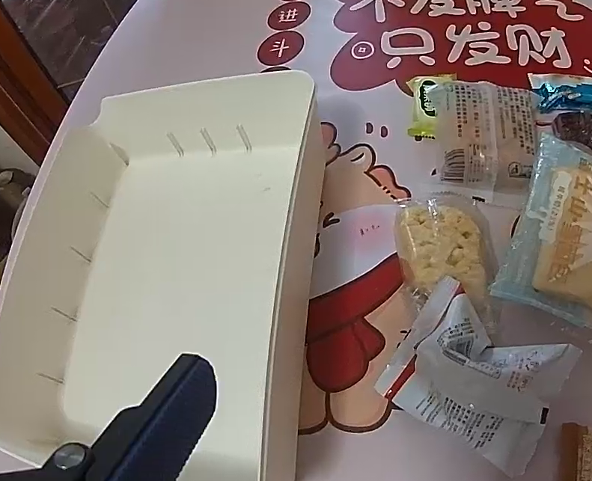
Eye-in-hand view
how far apart the point at <32, 407> and the point at <561, 360>
Give it in centimeters.
39.9 centimeters
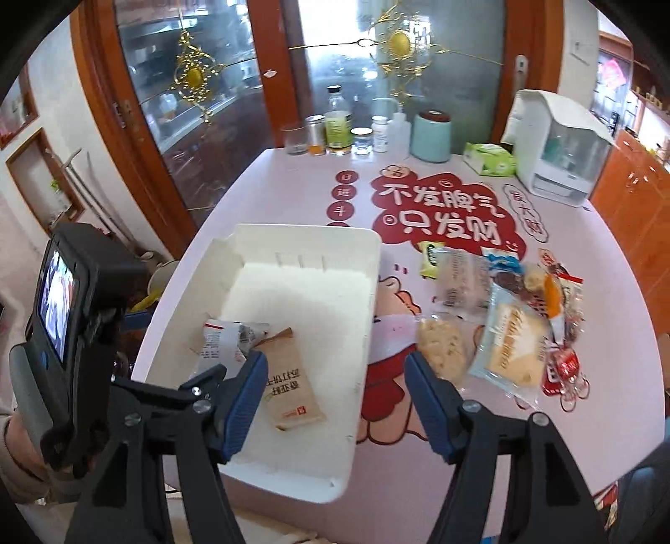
how far apart the point at <161, 169> and the point at <418, 211>
Give it in centimeters.
104.3 centimeters
